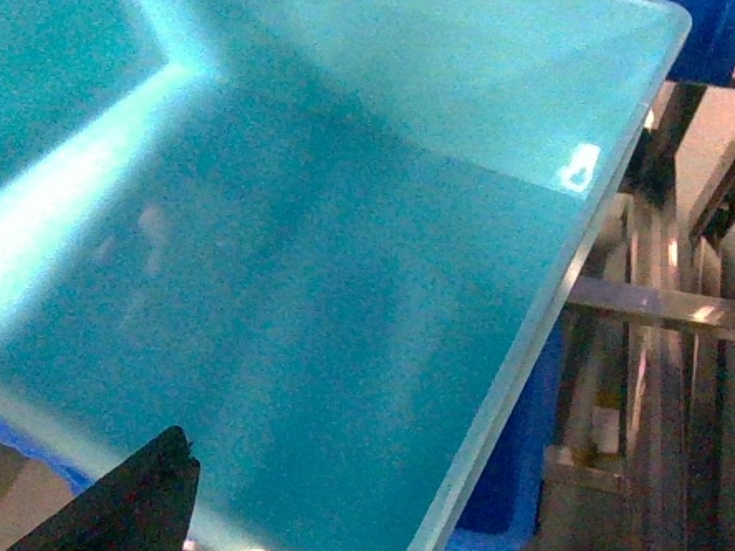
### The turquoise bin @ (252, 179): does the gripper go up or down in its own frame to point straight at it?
down

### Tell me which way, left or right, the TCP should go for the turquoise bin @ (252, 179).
left

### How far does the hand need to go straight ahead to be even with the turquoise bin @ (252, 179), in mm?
280 millimetres

